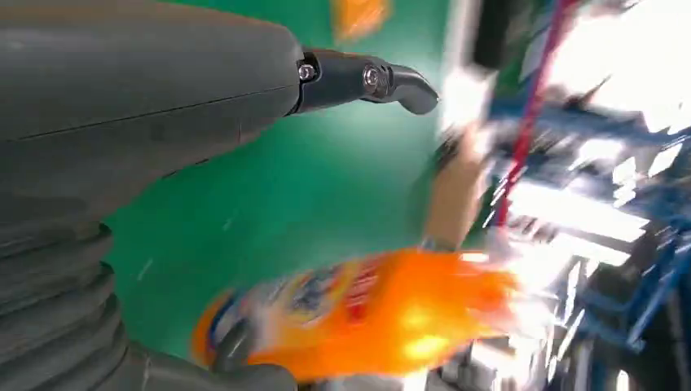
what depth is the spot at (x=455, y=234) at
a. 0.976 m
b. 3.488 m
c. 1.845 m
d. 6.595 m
a
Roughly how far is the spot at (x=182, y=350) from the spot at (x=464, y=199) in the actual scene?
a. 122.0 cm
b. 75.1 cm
b
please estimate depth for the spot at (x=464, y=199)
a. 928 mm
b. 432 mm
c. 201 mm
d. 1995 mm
a
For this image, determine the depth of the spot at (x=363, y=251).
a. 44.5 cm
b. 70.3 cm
b
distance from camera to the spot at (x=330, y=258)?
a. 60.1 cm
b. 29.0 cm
a
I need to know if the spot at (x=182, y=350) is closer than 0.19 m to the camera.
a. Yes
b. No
b
